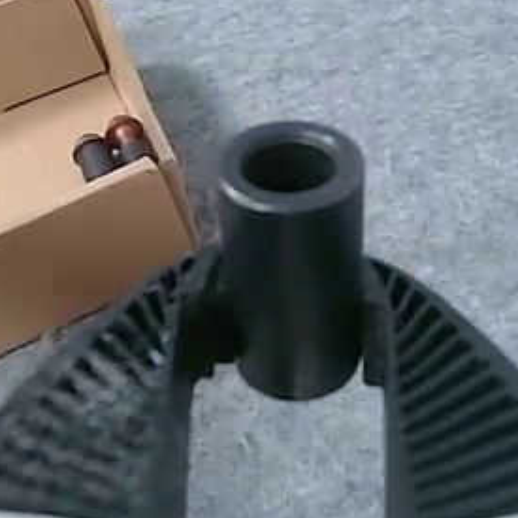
length of the upright black sleeve seen at 291,251: 4.3 cm
grip width for the upright black sleeve seen at 291,251: 2.0 cm
